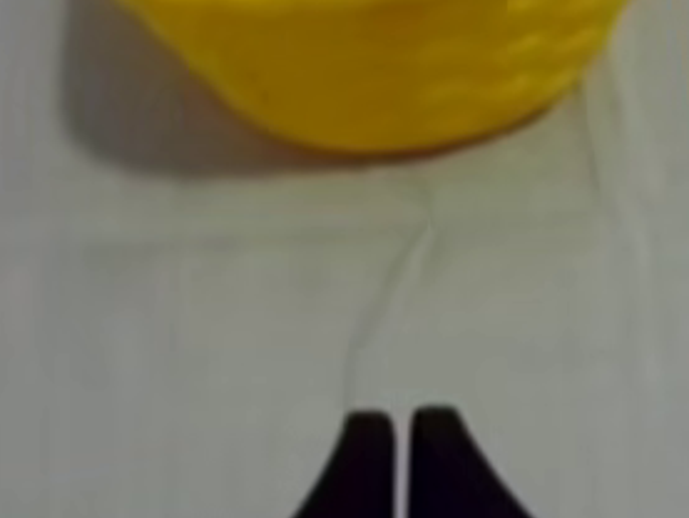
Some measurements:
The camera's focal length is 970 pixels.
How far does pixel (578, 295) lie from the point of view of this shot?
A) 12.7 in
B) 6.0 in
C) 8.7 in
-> A)
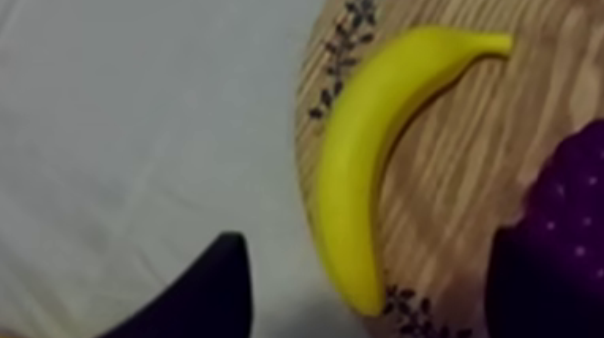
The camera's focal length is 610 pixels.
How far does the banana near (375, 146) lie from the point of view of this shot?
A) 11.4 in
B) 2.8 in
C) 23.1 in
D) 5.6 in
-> A)
